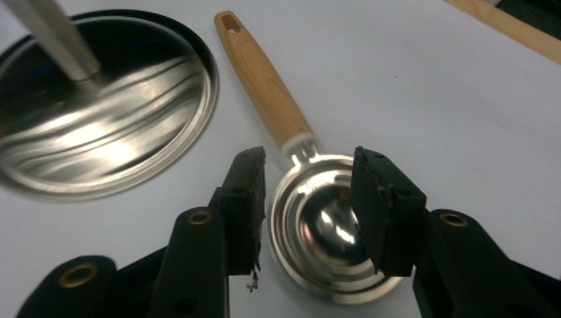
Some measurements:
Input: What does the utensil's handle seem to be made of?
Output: Light brown wood
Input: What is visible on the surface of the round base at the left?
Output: Shiny, wavy streaks of reflection
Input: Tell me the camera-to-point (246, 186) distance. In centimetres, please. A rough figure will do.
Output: 8 cm.
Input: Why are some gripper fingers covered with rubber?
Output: Rubber adds friction, so objects are less likely to slip.
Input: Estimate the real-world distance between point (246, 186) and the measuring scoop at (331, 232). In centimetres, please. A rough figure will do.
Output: 8 cm.
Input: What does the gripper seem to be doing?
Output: Reaching for a kitchen utensil
